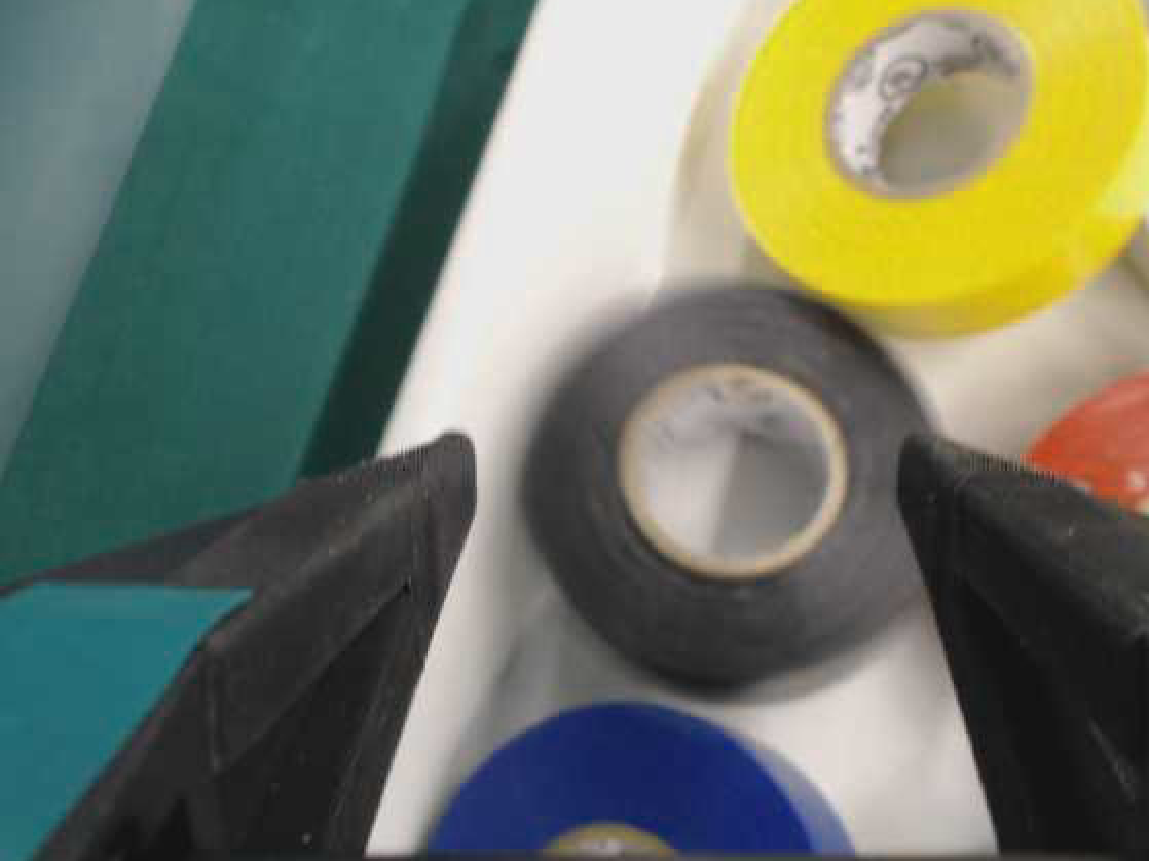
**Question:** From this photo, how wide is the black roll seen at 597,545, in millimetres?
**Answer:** 70

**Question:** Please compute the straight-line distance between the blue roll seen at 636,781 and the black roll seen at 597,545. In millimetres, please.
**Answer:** 45

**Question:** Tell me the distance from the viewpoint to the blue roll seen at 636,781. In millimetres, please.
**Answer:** 198

